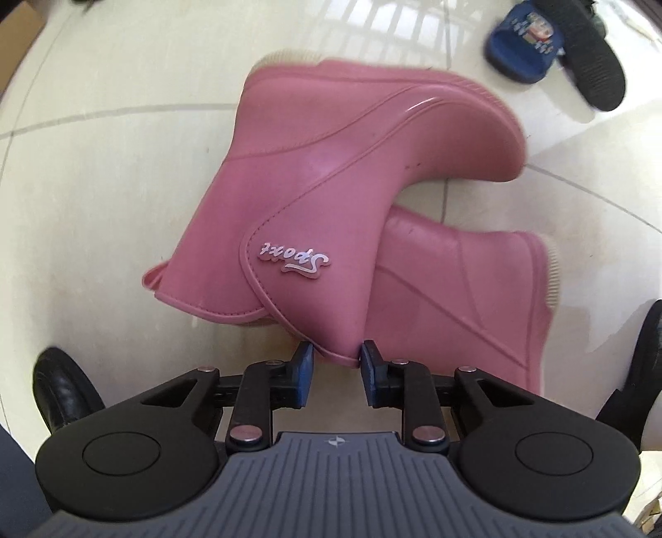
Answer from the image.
How far back from the lens is the surface at 449,197 (centimeters)? Roughly is fine. Answer: Roughly 27 centimeters.
Please report the distance between the lens and the surface at 564,420. Measure in centimeters. Roughly is fine. Answer: Roughly 6 centimeters.
Checking: how far is the surface at 597,298 from the surface at 348,405 (centimeters)? Roughly is fine. Answer: Roughly 32 centimeters.
What's the straight distance from the surface at 562,301 over to the surface at 567,232 (centimeters)? Roughly is fine. Answer: Roughly 8 centimeters.
The surface at 348,405 — depth (centimeters)? Roughly is fine. Answer: Roughly 27 centimeters.
For the log: distance between the surface at 449,197 and the surface at 564,420 (centimeters)? Roughly is fine. Answer: Roughly 24 centimeters.
What's the z-distance of the surface at 567,232 from the camera (centimeters)? Roughly is fine. Answer: Roughly 27 centimeters.
